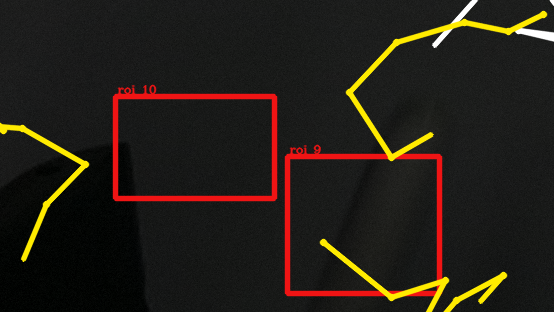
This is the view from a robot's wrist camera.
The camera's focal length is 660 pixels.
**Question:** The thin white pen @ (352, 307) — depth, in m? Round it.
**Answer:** 0.15

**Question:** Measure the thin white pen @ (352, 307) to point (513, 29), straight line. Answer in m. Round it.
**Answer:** 0.08

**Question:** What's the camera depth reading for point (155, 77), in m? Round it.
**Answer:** 0.18

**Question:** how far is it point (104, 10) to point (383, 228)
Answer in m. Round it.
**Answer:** 0.09

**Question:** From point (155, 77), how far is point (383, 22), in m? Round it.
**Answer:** 0.06

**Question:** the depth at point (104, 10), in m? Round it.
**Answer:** 0.18

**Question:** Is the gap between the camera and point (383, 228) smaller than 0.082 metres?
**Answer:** nope

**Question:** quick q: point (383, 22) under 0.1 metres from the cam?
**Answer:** nope

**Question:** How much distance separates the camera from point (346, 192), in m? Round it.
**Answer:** 0.16

